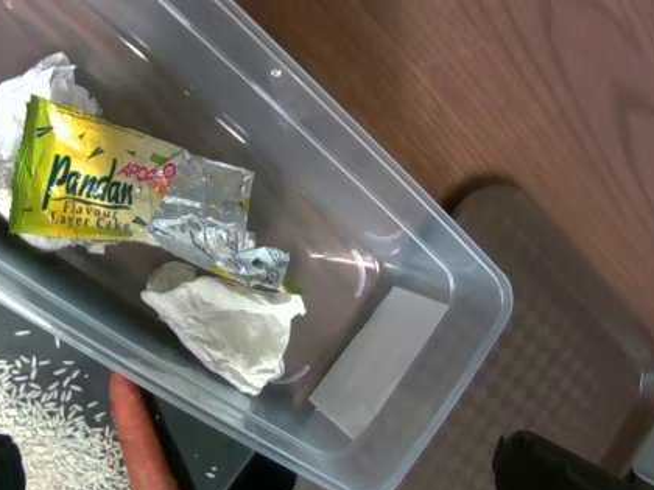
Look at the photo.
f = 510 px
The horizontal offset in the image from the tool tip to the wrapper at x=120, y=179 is 6cm to the left.
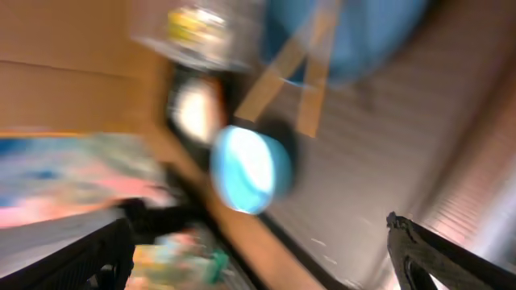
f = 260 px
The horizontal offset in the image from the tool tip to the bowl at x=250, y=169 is 1cm to the left.
